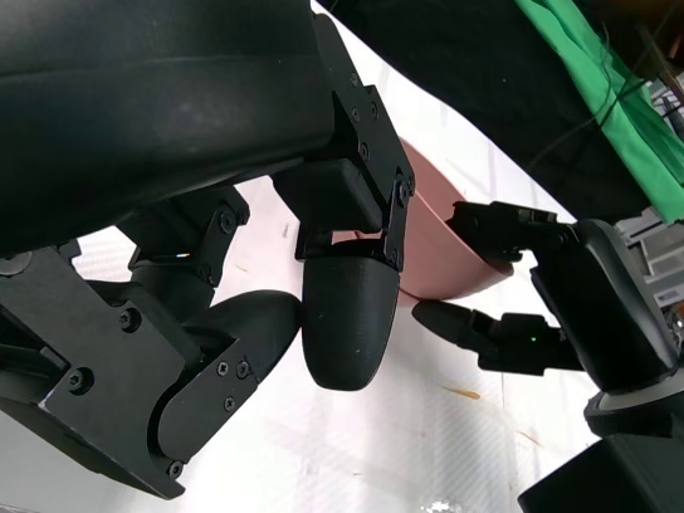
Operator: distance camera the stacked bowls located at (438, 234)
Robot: The stacked bowls located at (438, 234) is at a depth of 26.4cm.
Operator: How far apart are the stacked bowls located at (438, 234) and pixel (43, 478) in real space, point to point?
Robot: Straight-line distance, the stacked bowls located at (438, 234) to pixel (43, 478): 20.8cm.
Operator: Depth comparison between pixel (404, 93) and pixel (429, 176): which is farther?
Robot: In this photo, of pixel (404, 93) and pixel (429, 176), the more distant one is pixel (404, 93).
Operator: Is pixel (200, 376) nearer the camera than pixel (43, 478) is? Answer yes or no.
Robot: Yes
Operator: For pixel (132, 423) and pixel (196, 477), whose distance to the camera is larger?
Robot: When pixel (132, 423) and pixel (196, 477) are compared by camera distance, the farther is pixel (196, 477).
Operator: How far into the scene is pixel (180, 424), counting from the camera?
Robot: Pixel (180, 424) is at a depth of 9.5cm.
